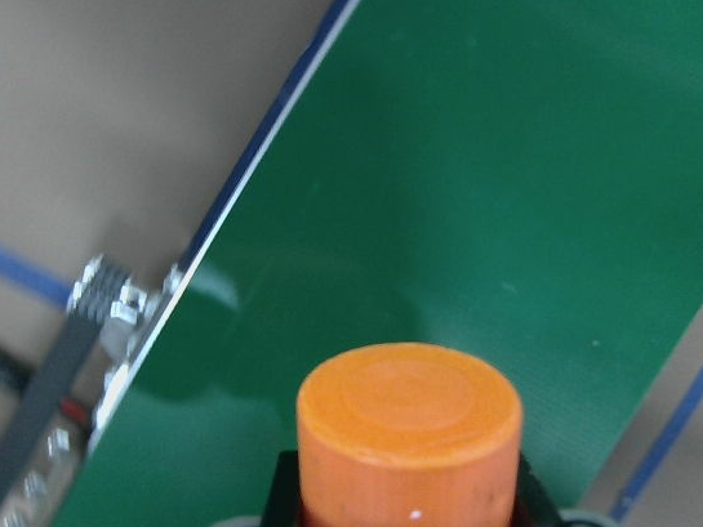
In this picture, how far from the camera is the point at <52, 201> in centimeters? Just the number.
21.8
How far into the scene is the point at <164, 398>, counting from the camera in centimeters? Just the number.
16.1
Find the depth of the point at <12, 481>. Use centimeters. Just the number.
22.5
